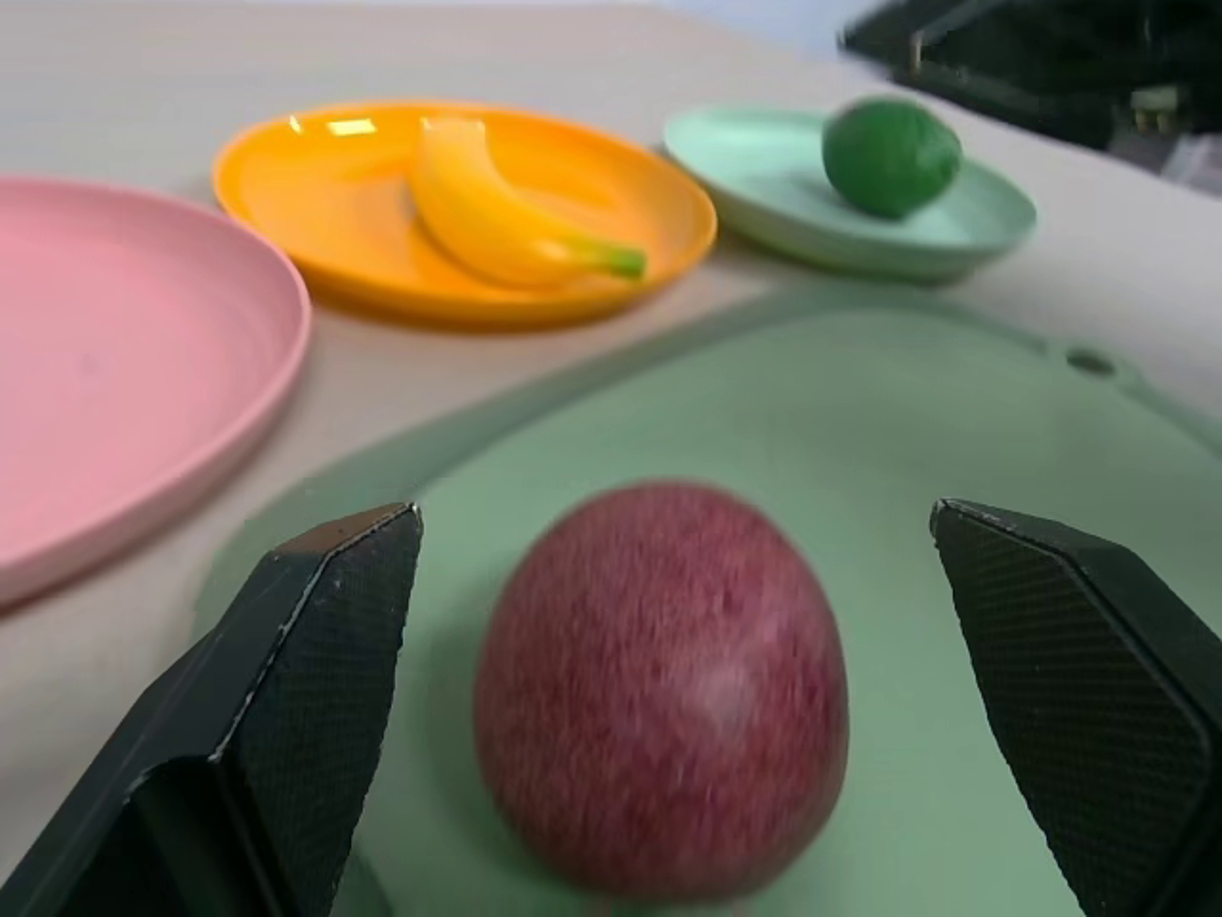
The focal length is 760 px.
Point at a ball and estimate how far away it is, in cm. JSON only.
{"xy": [663, 690], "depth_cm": 9.2}
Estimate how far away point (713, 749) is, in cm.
9.1
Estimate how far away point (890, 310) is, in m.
0.305
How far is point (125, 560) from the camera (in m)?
0.160
